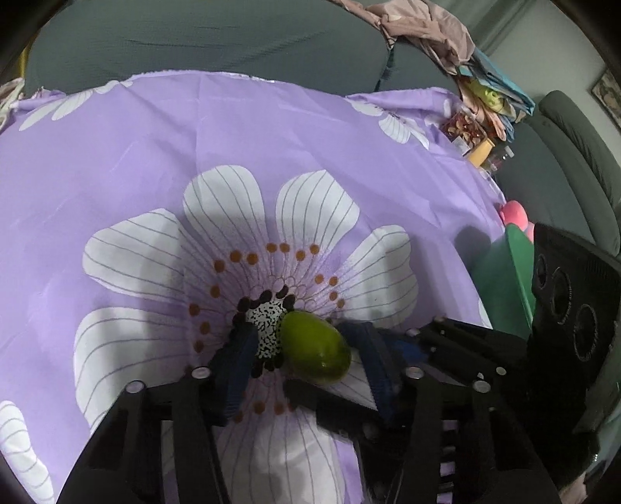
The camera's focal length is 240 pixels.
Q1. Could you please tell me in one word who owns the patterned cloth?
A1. Unknown

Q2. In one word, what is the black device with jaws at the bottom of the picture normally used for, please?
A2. Gripping

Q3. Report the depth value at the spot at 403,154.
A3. 0.320 m

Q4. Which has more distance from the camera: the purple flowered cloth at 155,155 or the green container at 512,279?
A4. the green container

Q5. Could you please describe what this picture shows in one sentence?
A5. A black gripper is positioned around a green oval object on a purple cloth with large white flowers, with dark cushioned seating and assorted items in the background.

